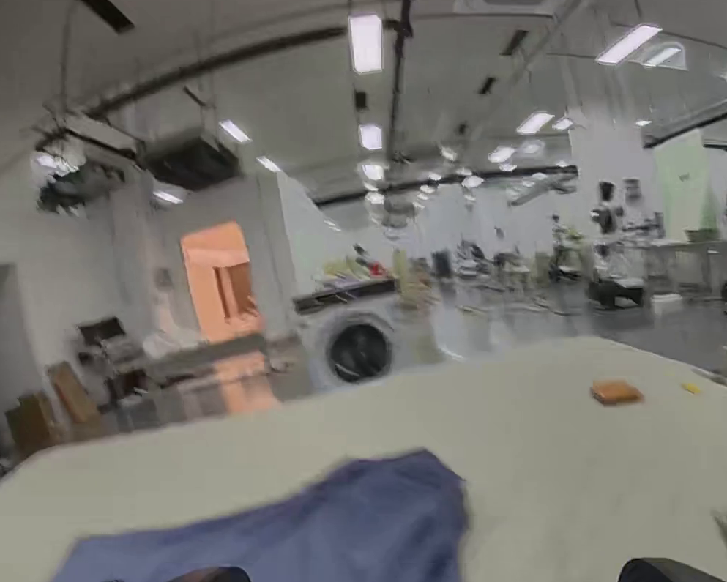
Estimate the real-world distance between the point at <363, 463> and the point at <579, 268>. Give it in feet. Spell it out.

twenty-eight feet

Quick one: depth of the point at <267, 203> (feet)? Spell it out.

twenty-three feet

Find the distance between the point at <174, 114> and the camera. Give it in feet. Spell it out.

twenty-five feet

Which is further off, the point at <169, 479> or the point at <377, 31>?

the point at <377, 31>

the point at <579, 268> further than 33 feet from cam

no

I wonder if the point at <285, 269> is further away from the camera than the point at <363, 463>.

yes

